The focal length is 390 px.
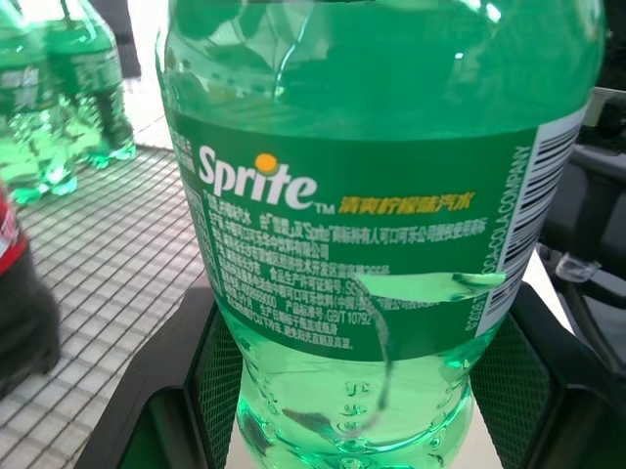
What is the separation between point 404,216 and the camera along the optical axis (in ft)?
0.166

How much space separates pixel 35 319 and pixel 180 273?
98 mm

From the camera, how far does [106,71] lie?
32.3 cm

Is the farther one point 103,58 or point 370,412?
point 103,58

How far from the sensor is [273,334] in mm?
60

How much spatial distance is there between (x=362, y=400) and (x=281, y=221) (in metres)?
0.035

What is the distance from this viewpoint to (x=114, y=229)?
297 millimetres

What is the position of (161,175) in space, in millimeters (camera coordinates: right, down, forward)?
(-143, -58, 367)

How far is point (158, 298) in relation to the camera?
0.797ft

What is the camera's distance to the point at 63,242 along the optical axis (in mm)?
280

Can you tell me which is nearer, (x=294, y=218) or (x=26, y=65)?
(x=294, y=218)

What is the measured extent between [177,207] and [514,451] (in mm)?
305

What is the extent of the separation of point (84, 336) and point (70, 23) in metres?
0.246

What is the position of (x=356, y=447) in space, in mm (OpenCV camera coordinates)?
(9, 41, 74)

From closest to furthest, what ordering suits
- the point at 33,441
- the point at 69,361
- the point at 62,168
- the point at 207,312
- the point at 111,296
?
the point at 207,312
the point at 33,441
the point at 69,361
the point at 111,296
the point at 62,168

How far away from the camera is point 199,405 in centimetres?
6.1

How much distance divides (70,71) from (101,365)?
23.5 centimetres

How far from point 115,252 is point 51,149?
9.5cm

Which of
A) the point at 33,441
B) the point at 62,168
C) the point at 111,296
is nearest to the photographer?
the point at 33,441

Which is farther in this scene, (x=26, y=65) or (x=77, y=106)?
(x=77, y=106)

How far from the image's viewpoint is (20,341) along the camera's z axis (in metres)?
0.167

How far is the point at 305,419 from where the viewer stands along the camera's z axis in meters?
0.072

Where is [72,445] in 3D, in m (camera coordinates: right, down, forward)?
(-0.107, 0.094, 0.170)
